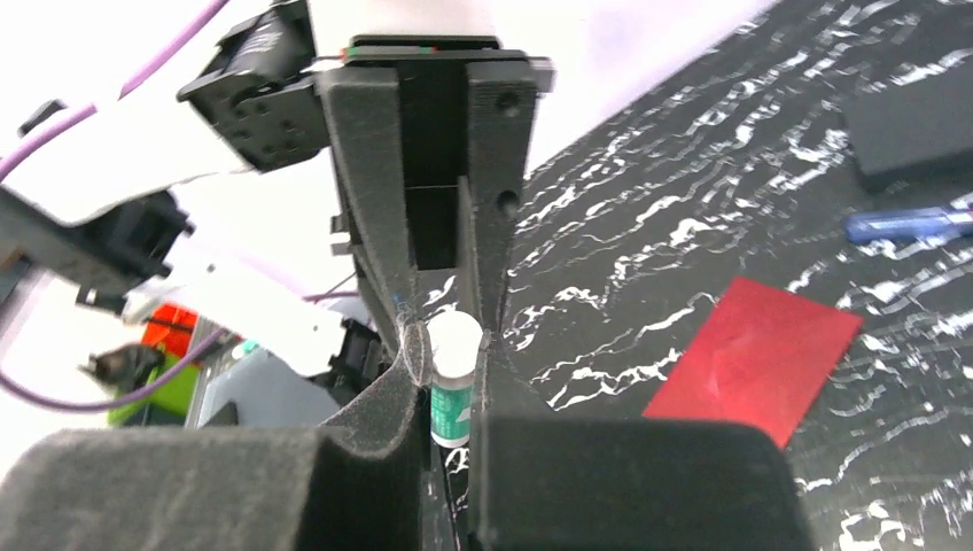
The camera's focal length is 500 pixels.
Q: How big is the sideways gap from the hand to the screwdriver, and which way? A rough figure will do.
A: 374 mm to the right
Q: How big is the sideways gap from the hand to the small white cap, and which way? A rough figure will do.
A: 1 mm to the left
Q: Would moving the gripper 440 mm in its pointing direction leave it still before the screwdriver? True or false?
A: false
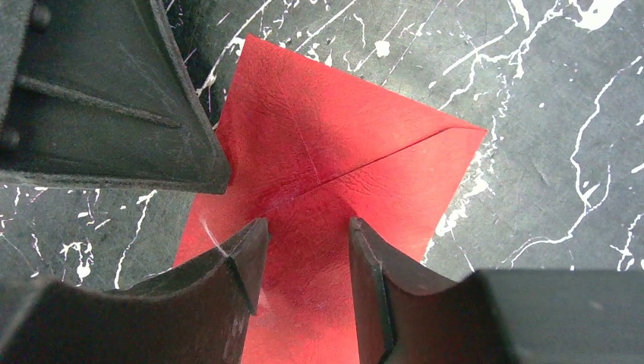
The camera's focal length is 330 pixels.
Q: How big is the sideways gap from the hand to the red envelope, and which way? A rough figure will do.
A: 17 mm to the right
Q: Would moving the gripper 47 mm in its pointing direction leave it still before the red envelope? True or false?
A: false
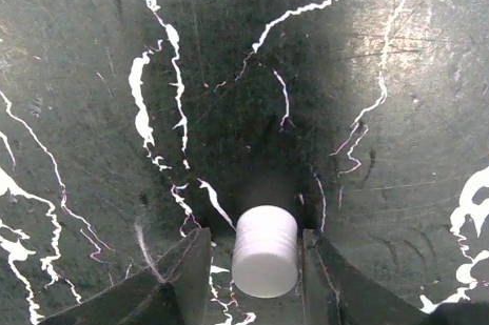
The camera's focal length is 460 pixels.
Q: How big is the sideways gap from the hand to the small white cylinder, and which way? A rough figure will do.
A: 3 mm to the right
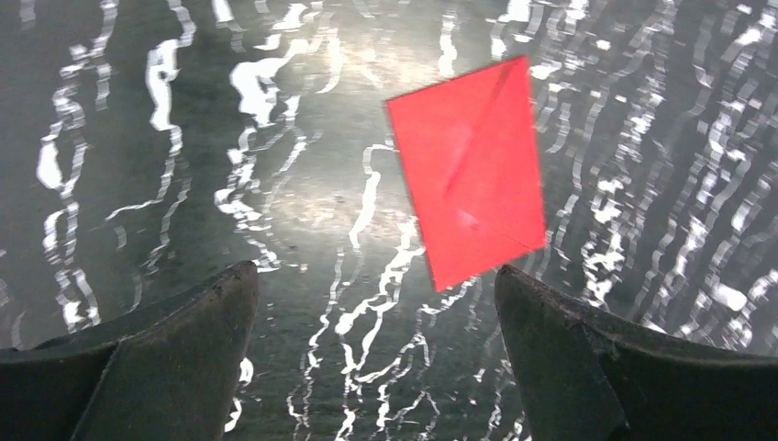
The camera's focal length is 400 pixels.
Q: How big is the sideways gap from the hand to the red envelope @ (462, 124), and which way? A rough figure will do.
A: 62 mm to the right
